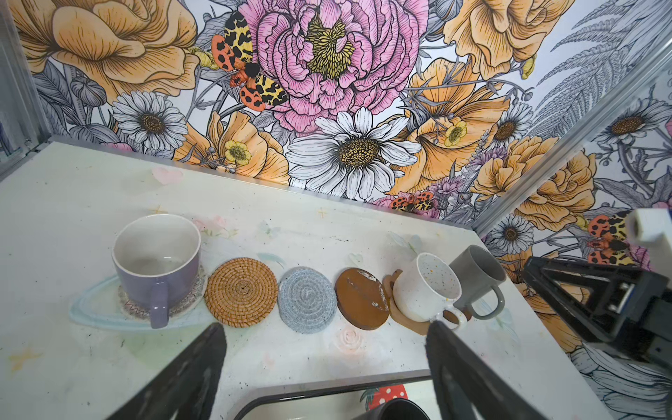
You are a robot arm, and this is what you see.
[request] In terms of distance to the camera, which is greater: the point at [585, 77] or the beaded coaster at [189, 302]?
[reply] the point at [585, 77]
[request] In terms of distance to the camera, which is greater: the point at [183, 83] or the point at [420, 88]?
[reply] the point at [420, 88]
[request] In terms of distance to the camera, which is greater: the point at [453, 153] or the point at [412, 290]?
[reply] the point at [453, 153]
[request] In terms of distance to the camera, which is greater: the point at [86, 380] or the point at [203, 157]?
[reply] the point at [203, 157]
[request] Between the beaded coaster at [189, 302] and the point at [412, 290], how far is it?
[reply] 35.2 cm
